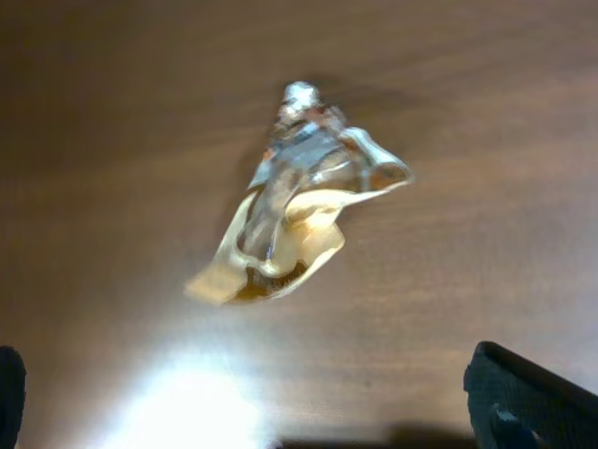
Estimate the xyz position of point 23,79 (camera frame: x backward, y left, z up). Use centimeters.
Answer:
(-43.1, 31.5, 16.6)

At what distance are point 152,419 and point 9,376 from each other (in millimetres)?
424

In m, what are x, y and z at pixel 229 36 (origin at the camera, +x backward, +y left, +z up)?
(-0.380, 0.066, 0.178)

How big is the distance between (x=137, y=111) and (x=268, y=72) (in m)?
0.145

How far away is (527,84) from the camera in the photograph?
13.27 inches

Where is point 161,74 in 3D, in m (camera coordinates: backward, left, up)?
(-0.397, 0.140, 0.152)

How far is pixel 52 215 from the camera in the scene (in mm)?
444

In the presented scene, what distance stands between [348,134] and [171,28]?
213 millimetres

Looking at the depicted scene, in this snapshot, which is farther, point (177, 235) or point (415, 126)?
point (177, 235)

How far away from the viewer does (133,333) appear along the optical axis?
439mm

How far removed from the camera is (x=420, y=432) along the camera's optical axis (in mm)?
387

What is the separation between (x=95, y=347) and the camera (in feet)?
1.484

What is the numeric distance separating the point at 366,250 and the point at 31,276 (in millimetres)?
395

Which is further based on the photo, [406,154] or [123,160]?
[123,160]

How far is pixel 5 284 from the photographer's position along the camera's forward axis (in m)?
0.470

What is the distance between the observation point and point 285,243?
350mm

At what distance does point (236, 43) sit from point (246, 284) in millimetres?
228

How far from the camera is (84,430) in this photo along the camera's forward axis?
0.471m

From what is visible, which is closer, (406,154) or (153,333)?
(406,154)

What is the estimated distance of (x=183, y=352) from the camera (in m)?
0.429

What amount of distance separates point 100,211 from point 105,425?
0.849 feet
